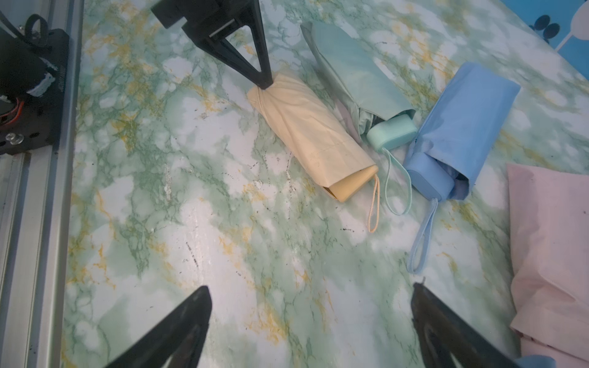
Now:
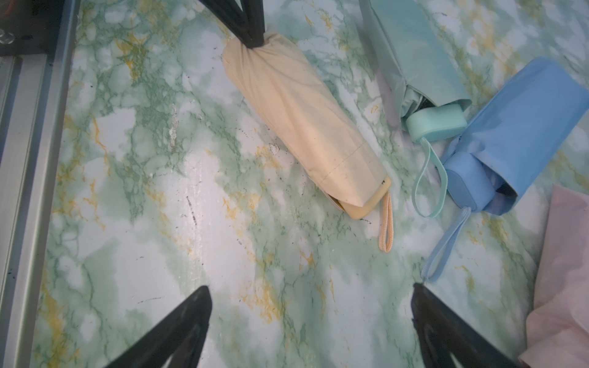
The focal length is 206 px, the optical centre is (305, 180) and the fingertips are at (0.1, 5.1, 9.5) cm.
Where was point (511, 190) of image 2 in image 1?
[464, 177]
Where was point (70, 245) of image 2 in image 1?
[84, 310]
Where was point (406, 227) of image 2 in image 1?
[386, 228]
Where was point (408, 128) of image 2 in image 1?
[369, 141]
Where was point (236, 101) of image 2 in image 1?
[219, 150]
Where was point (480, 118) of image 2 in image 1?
[429, 120]
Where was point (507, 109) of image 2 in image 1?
[448, 109]
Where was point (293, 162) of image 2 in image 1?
[276, 192]
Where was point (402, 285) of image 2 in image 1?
[391, 281]
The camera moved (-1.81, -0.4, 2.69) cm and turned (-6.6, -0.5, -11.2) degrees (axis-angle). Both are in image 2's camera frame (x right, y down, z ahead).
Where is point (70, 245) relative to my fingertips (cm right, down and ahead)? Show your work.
Same point in image 1: (84, 310)
Lens distortion: small, but non-square pixels can throw off triangulation
Depth: about 17.4 cm
Right of the camera: about -20.0 cm
Down from the camera: about 5.2 cm
From the fingertips = (right, down, depth) - fingertips = (-20.0, 5.2, 17.4) - (0.1, 5.1, 9.5) = (-20.1, 0.1, 7.9) cm
Would closing now pinch that exact spot? no
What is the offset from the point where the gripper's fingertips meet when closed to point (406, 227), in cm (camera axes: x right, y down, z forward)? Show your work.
Same point in image 1: (386, 228)
Lens distortion: small
Without the rotation = (386, 228) rotated by (6.6, 0.5, 11.2) degrees = (378, 218)
Disparity in x = 378 - 406 = -28 px
Pixels from centre = 378 - 305 = 73 px
Depth = (focal length * move right - pixels from centre * move ahead) / disparity = (206 * (-1.81) - 73 * 2.69) / (-28) = (-372.86 - 196.37) / (-28) = -569.23 / (-28) = 20.3 cm
Right of the camera: about 9.9 cm
Down from the camera: about 4.4 cm
From the fingertips = (right, down, depth) - fingertips = (9.9, 4.4, 20.3) - (0.1, 5.1, 9.5) = (9.8, -0.7, 10.8) cm
Would closing now pinch that exact spot? no
